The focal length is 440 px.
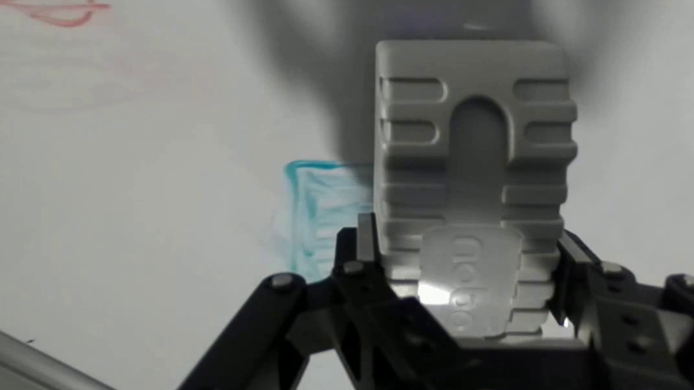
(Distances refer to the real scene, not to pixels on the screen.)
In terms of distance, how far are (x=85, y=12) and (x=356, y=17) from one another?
0.102 m

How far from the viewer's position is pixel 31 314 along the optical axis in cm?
23.2

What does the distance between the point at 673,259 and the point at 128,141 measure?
0.812 ft

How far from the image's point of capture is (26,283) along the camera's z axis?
0.737ft

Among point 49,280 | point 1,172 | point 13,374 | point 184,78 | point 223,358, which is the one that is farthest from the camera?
point 13,374

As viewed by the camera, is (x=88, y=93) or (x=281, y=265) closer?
(x=88, y=93)

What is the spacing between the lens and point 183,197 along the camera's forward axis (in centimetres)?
20.2

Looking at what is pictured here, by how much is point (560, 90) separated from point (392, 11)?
7.0cm

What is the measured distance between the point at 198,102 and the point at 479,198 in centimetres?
11.9

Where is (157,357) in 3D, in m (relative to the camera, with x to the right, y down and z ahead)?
(-0.099, 0.085, 0.240)

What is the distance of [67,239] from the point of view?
0.214m

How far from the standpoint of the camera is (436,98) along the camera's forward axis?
12.6cm

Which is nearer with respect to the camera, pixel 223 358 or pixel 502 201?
pixel 223 358

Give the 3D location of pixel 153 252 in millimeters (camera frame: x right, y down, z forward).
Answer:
(-90, 27, 214)

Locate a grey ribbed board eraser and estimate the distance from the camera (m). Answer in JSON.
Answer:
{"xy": [481, 148], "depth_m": 0.129}

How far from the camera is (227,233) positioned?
208 mm

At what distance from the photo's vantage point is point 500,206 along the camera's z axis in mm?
133

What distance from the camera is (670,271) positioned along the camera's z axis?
0.201m

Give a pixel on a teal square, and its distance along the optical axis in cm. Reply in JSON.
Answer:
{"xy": [325, 212], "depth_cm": 20.1}
